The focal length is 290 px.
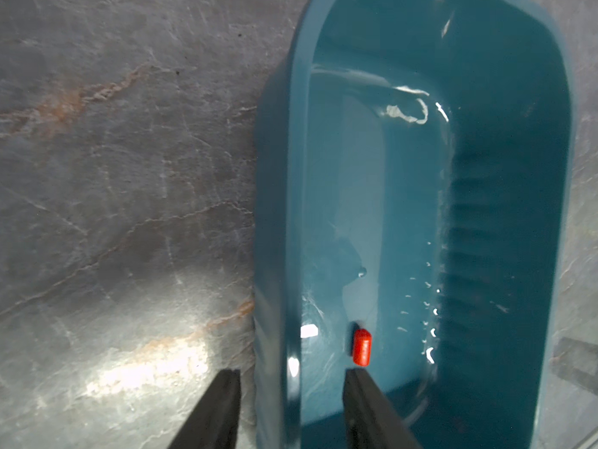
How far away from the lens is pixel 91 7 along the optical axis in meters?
0.102

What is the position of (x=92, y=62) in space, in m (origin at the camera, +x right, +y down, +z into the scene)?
(-0.078, -0.057, 0.104)

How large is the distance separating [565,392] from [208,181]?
18.40 inches

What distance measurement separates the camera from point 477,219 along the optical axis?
0.604 ft

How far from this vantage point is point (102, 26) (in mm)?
104

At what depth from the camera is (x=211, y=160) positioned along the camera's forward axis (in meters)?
0.129

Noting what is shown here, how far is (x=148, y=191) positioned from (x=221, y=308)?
0.201 feet

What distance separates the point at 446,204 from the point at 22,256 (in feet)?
0.723

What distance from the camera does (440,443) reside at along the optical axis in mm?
181

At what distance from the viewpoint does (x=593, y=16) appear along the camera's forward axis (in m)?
0.279

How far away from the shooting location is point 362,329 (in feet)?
0.572

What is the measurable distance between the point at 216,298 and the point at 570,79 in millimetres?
191

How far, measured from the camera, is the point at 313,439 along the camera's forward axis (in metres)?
0.164

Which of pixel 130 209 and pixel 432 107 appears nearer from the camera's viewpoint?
pixel 130 209

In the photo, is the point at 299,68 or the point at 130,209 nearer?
the point at 299,68

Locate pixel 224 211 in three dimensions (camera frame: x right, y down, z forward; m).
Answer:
(-0.035, -0.006, 0.135)

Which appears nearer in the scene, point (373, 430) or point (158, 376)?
point (373, 430)
